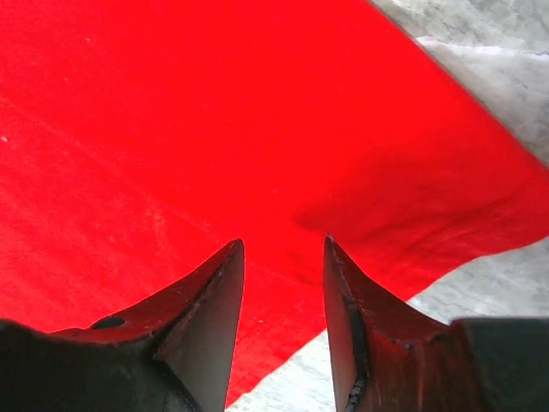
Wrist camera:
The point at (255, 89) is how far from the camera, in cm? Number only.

14.0

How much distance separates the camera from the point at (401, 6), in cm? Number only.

11.5

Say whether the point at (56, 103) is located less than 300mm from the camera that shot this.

yes

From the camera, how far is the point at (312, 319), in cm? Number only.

21.7

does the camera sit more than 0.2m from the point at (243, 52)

no

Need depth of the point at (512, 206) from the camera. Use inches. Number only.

5.6

